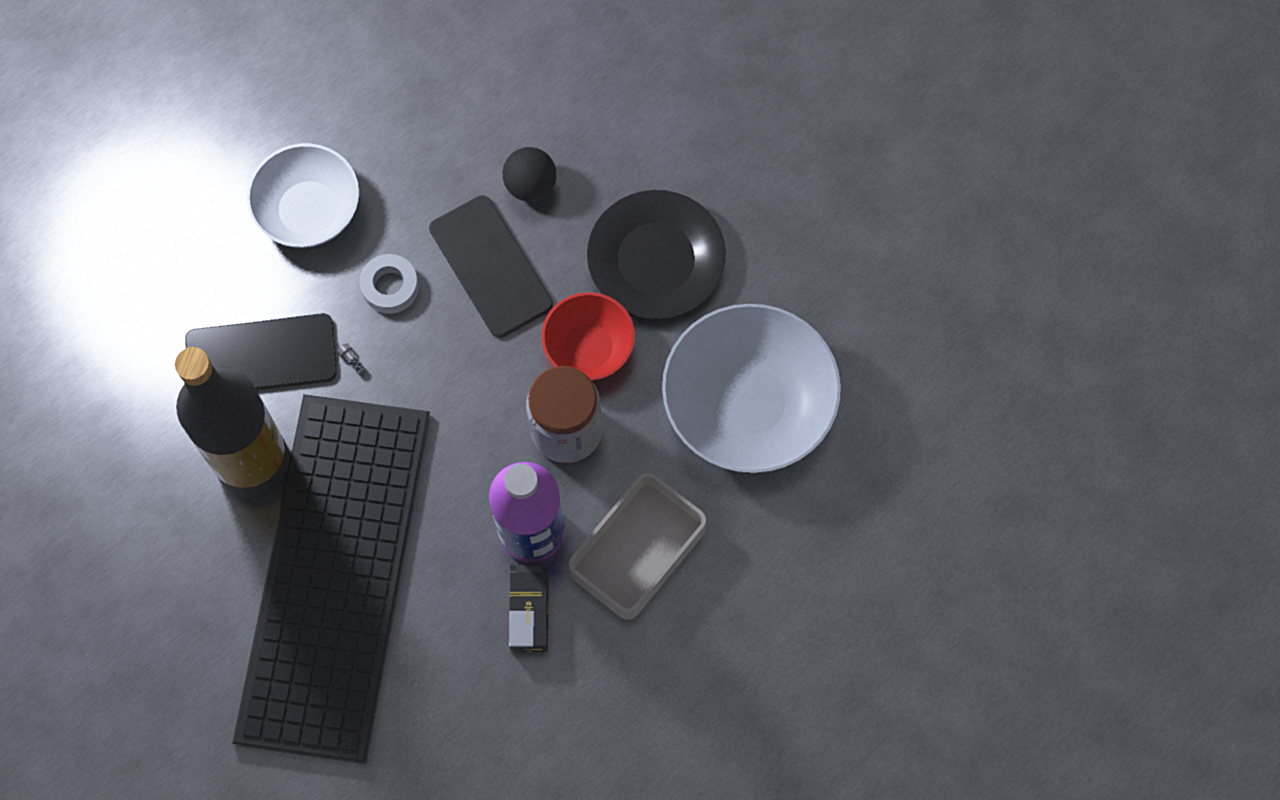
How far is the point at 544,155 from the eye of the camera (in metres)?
2.203

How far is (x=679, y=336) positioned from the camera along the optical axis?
2190 millimetres

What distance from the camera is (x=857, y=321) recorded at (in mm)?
2193

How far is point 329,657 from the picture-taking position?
2070 mm

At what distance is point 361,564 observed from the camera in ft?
6.886

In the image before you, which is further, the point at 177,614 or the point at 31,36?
the point at 31,36

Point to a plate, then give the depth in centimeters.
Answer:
(656, 253), 221.5 centimeters

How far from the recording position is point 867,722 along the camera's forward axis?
206.3 cm

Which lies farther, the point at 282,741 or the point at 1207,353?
the point at 1207,353

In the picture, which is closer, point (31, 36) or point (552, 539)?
point (552, 539)

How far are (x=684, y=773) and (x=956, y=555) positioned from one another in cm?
34.6

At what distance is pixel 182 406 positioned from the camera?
195.1cm

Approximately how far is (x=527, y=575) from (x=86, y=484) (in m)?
0.459

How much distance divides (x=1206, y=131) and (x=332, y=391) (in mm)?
958

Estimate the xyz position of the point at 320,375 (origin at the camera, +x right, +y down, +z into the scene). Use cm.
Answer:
(-32.5, -2.5, 217.1)

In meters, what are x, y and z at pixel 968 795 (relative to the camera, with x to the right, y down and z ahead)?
(0.314, 0.378, 2.040)

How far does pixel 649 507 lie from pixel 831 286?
0.303 meters

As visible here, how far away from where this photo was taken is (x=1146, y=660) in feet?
6.822
